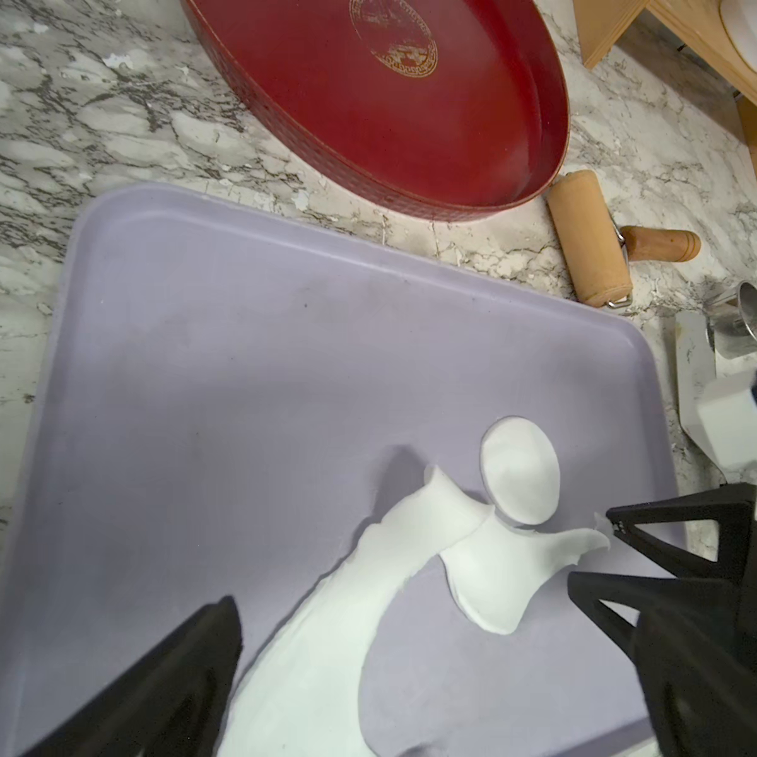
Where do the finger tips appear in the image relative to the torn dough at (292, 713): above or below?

The finger tips appear above the torn dough at (292, 713) in the image.

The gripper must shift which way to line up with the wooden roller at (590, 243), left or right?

I'd say right.

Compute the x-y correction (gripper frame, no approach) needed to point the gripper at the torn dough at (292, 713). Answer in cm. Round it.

The alignment correction needed for the torn dough at (292, 713) in the gripper's frame is 6 centimeters left and 11 centimeters down.

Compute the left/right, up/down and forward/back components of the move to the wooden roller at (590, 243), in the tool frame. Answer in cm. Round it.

It's 12 centimeters right, 3 centimeters up and 27 centimeters forward.

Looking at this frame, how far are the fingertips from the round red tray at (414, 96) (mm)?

Estimated at 326 millimeters.

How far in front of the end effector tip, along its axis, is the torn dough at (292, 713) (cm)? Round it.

4 centimeters ahead.

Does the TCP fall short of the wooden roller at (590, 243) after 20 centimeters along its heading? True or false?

True.

